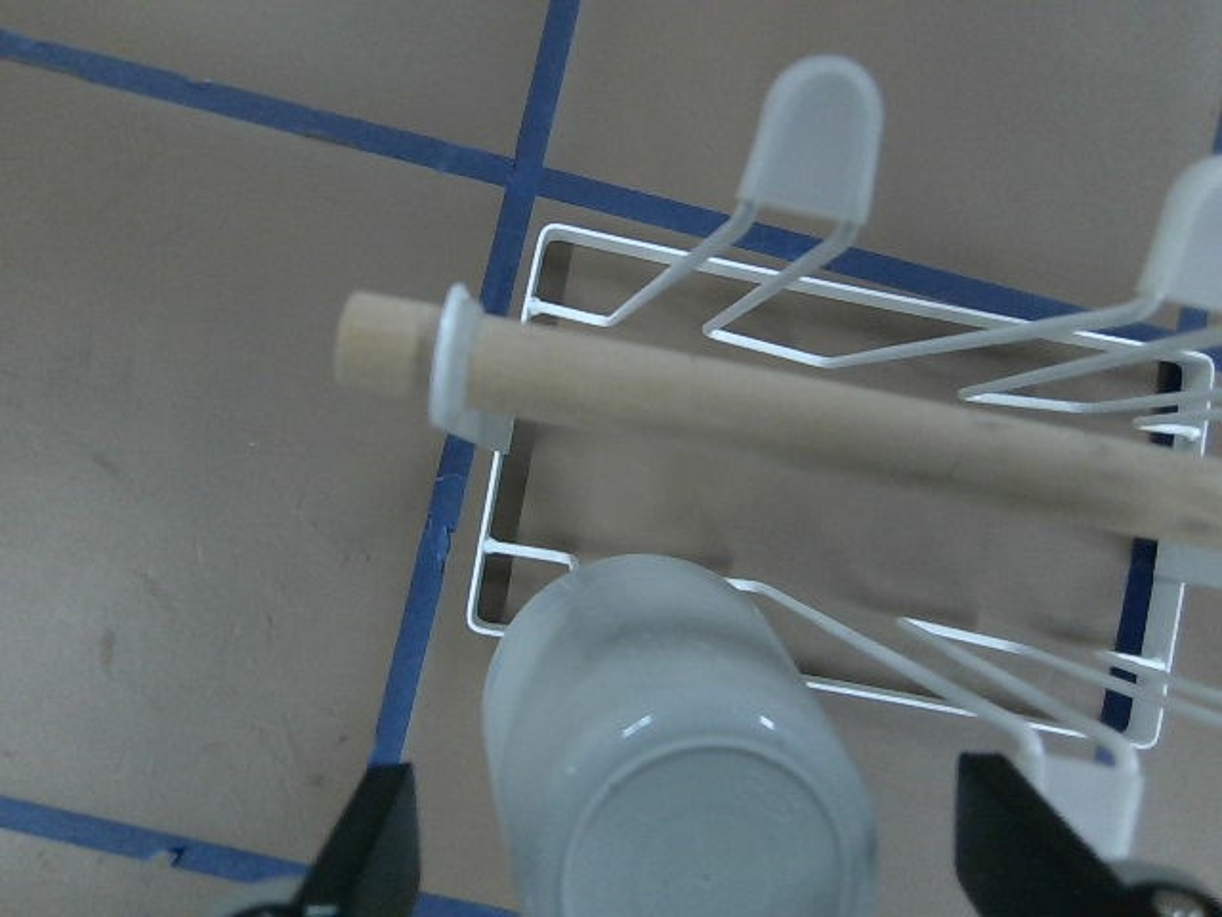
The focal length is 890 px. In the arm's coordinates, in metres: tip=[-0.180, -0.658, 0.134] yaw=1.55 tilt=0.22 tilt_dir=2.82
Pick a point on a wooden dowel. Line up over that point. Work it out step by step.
Wooden dowel: pixel (537, 373)
Where the gripper would land: (680, 778)
Error right in the image ≈ -0.023 m
Error up in the image ≈ 0.065 m
Image right, in the arm's axes = (cos(yaw), sin(yaw)) = (cos(1.55), sin(1.55)) = (0.021, 1.000)
Image up, in the arm's axes = (-sin(yaw), cos(yaw)) = (-1.000, 0.021)
Move = error right × image right + error up × image up = -0.023 × (0.021, 1.000) + 0.065 × (-1.000, 0.021) = (-0.065, -0.022) m
Target = tip + move = (-0.180, -0.658) + (-0.065, -0.022) = (-0.245, -0.680) m
Distance to move = √((-0.065)² + (-0.022)²) = 0.069 m
Lined up to begin with (within 0.02 m)? 0.069 ≥ 0.02, so no
